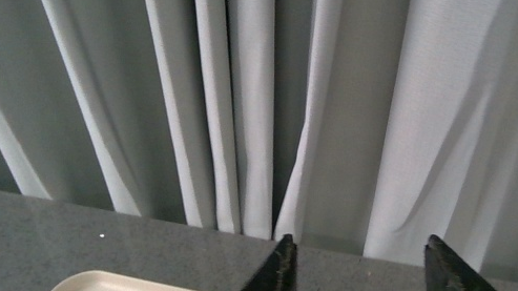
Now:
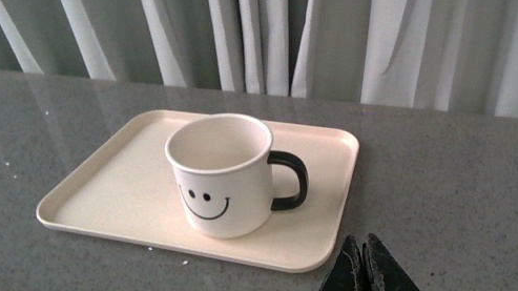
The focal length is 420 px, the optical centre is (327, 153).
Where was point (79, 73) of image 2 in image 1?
[8, 187]
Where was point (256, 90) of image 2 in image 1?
[230, 230]
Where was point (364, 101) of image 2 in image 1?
[368, 253]
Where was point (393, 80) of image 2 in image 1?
[409, 237]
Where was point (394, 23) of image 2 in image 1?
[416, 179]
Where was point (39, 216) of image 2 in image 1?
out of view
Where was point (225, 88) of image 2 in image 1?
[190, 222]
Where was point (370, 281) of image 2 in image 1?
on the gripper
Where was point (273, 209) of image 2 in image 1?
out of view
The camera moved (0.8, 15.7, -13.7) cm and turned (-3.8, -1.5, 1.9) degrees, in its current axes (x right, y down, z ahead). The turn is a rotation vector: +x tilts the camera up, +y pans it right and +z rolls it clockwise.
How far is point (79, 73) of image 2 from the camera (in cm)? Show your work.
In image 1: (8, 187)
Lens distortion: small
Without the rotation = (8, 187) rotated by (3.8, 1.5, -1.9) degrees = (27, 169)
Shift in y = 169 − 73 = 96 px
Pixels from centre = 169 − 153 = 16 px
Depth = (focal length × move down − pixels from centre × move ahead) ÷ shift = (420 × 15.7 − 16 × (-13.7)) ÷ 96 = (6594 − (-219.2)) ÷ 96 = 6813.2 ÷ 96 = 71.0 cm
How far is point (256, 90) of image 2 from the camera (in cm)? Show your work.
In image 1: (230, 230)
Lens distortion: small
Without the rotation = (230, 230) rotated by (3.8, 1.5, -1.9) degrees = (245, 204)
Shift in y = 204 − 90 = 114 px
Pixels from centre = 204 − 153 = 51 px
Depth = (focal length × move down − pixels from centre × move ahead) ÷ shift = (420 × 15.7 − 51 × (-13.7)) ÷ 114 = (6594 − (-698.7)) ÷ 114 = 7292.7 ÷ 114 = 64.0 cm
